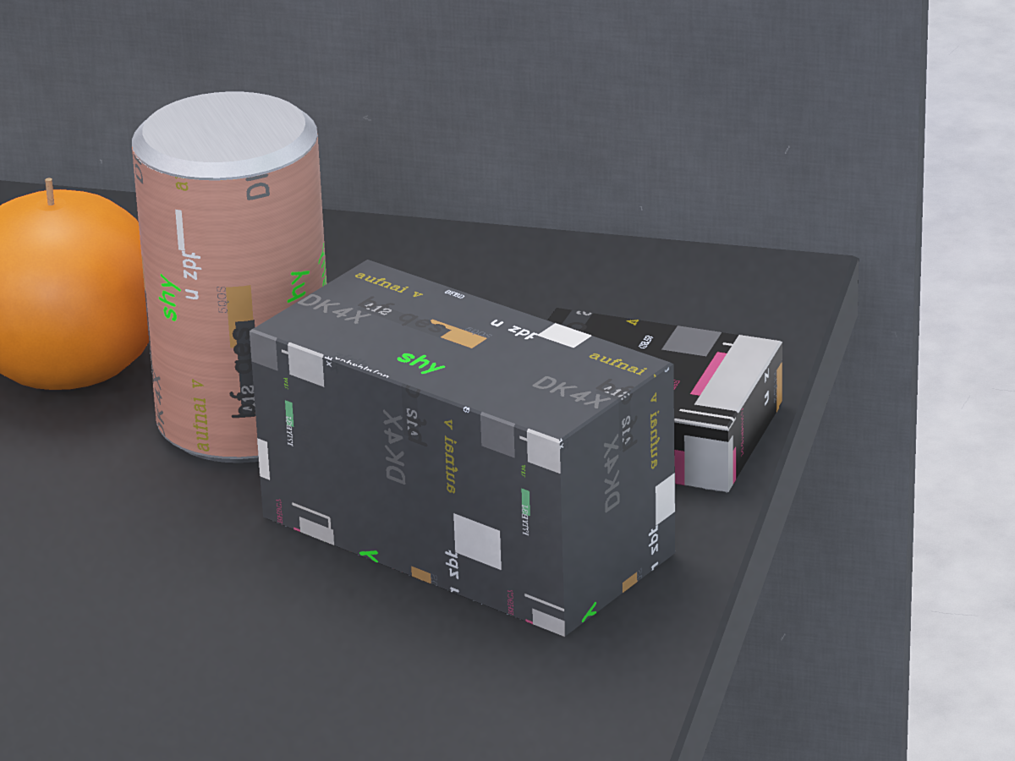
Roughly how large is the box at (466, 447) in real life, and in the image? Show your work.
Physical size: about 15.4 cm
Edges: (253, 375), (674, 518)
Apparent size = sqrt((674 - 253)^2 + (518 - 375)^2) = 445 px
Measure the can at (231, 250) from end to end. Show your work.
Physical size: about 13.4 cm
Edges: (221, 92), (246, 461)
Apparent size = sqrt((246 - 221)^2 + (461 - 92)^2) = 370 px
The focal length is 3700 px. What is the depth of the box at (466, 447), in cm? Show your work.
Distance from the camera = focal length * physical size / apparent size = 3700 * 15.4 / 445 = 128.0 cm
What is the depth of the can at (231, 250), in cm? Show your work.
Distance from the camera = focal length * physical size / apparent size = 3700 * 13.4 / 370 = 134.0 cm
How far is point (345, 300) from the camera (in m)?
1.292
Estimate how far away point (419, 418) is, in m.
1.241
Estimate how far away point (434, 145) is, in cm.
160.4
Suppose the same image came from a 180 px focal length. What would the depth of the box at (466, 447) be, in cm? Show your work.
Distance from the camera = focal length * physical size / apparent size = 180 * 15.4 / 445 = 6.2 cm
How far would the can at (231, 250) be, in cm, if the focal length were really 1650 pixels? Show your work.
Distance from the camera = focal length * physical size / apparent size = 1650 * 13.4 / 370 = 59.8 cm
